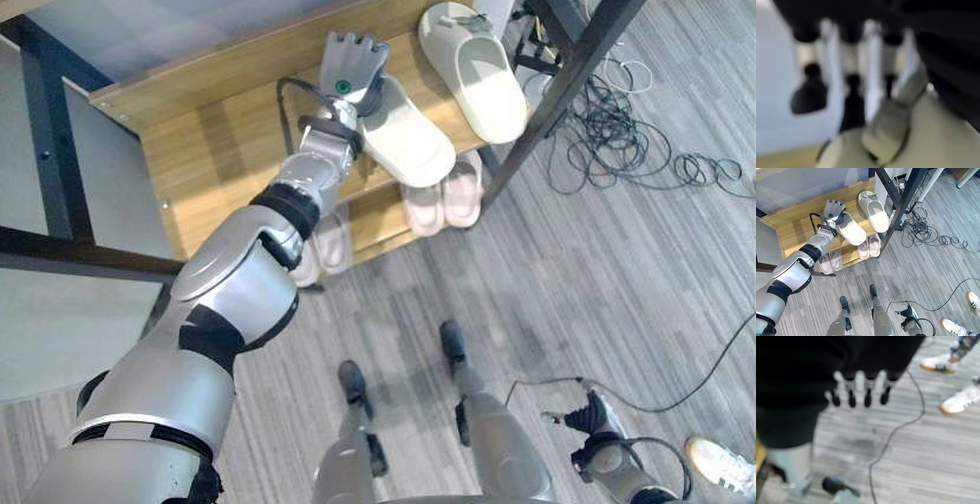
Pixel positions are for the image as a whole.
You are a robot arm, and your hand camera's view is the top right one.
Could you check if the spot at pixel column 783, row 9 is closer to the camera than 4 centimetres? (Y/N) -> N
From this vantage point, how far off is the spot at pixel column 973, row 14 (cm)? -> 6.1 centimetres
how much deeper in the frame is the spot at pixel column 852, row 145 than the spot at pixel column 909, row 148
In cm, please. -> 2.0 centimetres
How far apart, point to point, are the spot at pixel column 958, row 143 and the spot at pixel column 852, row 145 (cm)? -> 5.0 centimetres
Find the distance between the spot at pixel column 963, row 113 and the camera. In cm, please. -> 8.1 centimetres
